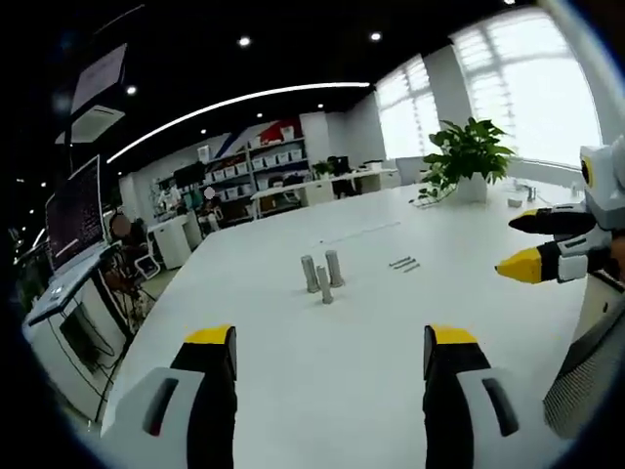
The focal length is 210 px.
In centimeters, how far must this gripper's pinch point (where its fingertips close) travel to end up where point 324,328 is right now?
16.2

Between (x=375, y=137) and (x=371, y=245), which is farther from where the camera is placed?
(x=375, y=137)

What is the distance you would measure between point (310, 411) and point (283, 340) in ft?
0.385

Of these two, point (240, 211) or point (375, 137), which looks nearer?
point (375, 137)

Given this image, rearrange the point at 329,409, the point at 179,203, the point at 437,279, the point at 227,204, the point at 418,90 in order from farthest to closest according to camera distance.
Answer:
the point at 227,204
the point at 179,203
the point at 418,90
the point at 437,279
the point at 329,409

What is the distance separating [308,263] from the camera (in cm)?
33.9

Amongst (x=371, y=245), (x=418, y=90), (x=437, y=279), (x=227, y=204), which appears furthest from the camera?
(x=227, y=204)

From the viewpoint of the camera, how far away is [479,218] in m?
0.524

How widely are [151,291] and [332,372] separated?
10.057ft

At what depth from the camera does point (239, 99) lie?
3.032 metres

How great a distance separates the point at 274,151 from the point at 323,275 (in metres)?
5.277

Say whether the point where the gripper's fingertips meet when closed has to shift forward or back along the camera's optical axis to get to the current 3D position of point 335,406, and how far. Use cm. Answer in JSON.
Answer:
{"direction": "forward", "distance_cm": 3.5}

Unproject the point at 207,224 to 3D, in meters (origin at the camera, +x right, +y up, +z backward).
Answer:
(-2.416, 0.285, -3.767)

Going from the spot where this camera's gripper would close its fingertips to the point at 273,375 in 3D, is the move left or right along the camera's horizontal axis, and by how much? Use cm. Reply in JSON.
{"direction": "left", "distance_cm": 6.3}

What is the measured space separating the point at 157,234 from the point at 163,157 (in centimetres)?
323.8

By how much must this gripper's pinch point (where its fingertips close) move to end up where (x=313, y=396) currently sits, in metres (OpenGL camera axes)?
(-0.015, -0.103, -0.051)

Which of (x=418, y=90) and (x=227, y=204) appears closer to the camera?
(x=418, y=90)

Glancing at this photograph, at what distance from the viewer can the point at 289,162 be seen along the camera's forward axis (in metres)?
5.032

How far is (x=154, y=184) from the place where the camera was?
12.835 feet

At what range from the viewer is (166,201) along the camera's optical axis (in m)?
3.413

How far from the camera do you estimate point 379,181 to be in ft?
10.652

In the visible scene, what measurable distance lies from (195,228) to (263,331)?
386.5 cm

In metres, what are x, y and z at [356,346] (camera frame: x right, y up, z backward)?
(0.039, -0.131, -0.224)

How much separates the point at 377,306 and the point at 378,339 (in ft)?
0.214

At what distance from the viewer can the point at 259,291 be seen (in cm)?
38.5

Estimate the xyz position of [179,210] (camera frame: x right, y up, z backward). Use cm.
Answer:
(-300.3, 56.7, -347.1)

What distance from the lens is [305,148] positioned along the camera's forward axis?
5076 millimetres
